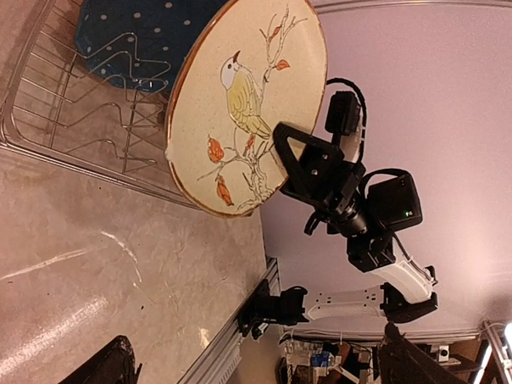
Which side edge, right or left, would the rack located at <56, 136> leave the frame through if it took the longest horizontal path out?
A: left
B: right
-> B: right
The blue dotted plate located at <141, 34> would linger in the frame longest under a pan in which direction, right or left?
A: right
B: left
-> B: left
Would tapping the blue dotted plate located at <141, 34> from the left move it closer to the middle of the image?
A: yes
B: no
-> A: yes
